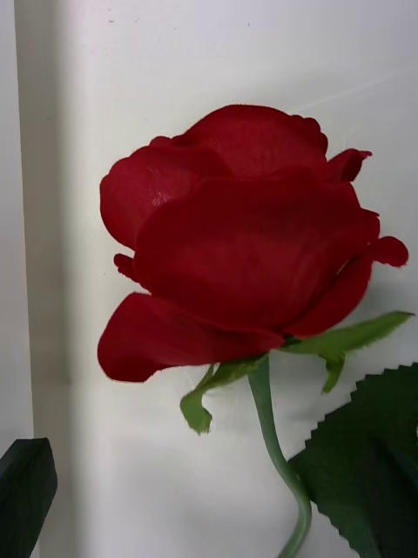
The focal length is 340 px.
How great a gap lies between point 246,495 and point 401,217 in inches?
5.18

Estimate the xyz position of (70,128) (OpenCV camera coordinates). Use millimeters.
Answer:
(-62, -69, 155)

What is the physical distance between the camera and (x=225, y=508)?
0.148 meters

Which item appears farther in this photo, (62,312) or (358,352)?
(62,312)

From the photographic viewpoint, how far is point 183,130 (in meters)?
0.145

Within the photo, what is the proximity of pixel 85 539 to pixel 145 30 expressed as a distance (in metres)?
0.236

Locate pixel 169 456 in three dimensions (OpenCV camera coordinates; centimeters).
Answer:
(-1.7, 7.9, 15.2)

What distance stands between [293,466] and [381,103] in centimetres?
15.0

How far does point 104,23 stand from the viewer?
15.0 cm

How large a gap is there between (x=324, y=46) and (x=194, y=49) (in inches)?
2.07

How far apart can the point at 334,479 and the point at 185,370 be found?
0.072m

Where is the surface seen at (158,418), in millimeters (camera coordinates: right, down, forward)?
(-22, 63, 152)

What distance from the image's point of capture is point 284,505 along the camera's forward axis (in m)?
0.143

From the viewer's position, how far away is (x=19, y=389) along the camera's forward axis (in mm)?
134

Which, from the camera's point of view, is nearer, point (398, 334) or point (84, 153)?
point (398, 334)

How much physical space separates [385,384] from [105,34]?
188 mm

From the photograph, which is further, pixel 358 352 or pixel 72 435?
pixel 72 435

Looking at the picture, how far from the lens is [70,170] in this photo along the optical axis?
0.155 m

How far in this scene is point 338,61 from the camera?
132 mm

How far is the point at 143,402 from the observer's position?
0.153 meters

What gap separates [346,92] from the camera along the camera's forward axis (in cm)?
13.2
